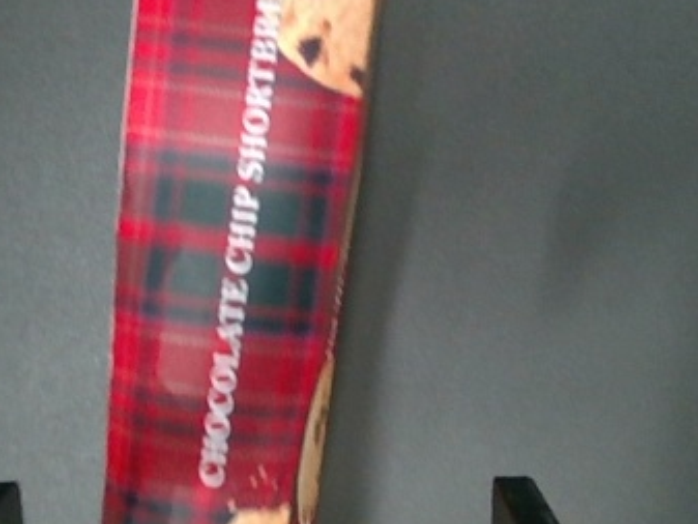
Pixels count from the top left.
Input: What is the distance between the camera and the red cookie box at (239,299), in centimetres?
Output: about 13.8 centimetres
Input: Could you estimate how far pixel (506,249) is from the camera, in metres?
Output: about 0.223 metres
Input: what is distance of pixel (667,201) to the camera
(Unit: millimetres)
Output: about 222 millimetres
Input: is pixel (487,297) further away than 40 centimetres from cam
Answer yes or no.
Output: no
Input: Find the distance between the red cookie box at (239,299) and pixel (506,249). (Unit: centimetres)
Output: about 10.6 centimetres
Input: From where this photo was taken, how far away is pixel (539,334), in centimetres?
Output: about 22.7 centimetres
